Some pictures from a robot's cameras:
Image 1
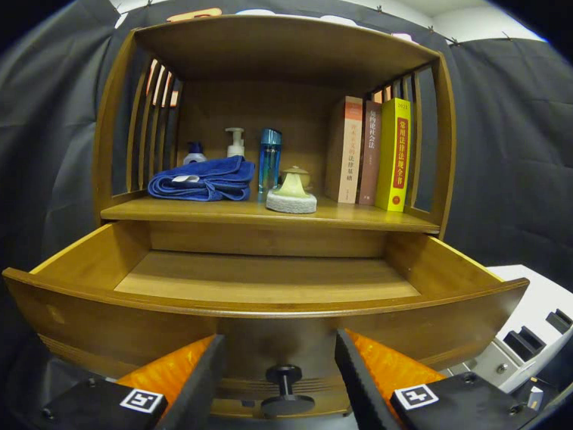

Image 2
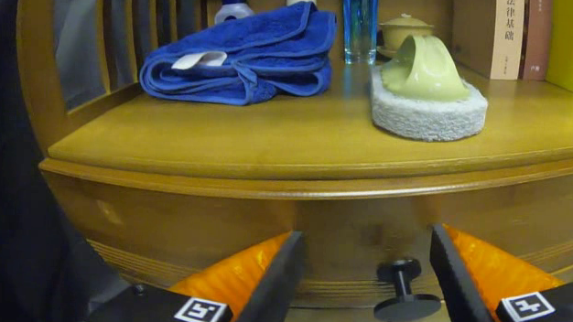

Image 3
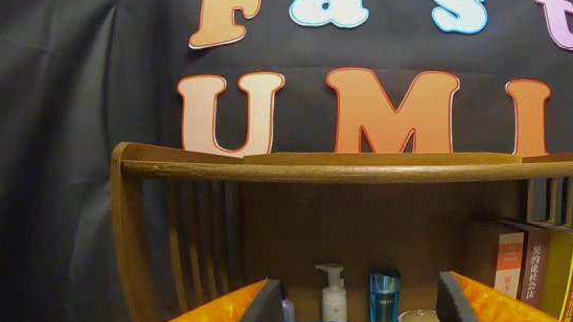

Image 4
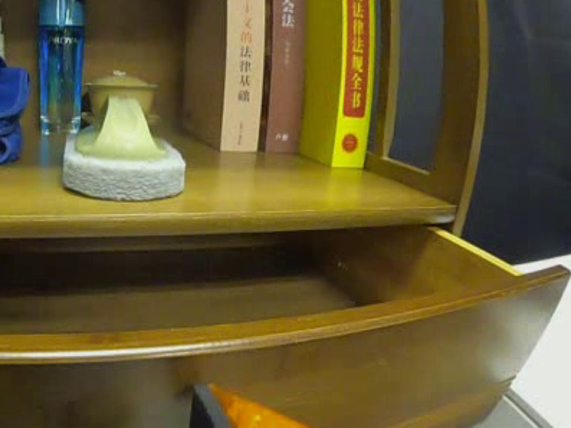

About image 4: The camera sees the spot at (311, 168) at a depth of 43.3 centimeters.
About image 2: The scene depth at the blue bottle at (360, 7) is 36.1 centimeters.
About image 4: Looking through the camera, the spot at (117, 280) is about 40.6 centimeters away.
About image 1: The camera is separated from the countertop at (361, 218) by 36.9 centimeters.
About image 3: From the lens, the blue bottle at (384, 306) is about 54.3 centimeters away.
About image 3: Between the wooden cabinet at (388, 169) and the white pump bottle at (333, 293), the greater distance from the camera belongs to the white pump bottle.
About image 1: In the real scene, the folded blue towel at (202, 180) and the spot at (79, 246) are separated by 25.7 centimeters, point to point.
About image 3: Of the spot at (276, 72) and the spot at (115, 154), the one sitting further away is the spot at (276, 72).
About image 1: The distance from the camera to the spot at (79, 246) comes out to 22.6 centimeters.
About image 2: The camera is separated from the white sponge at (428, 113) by 15.3 centimeters.
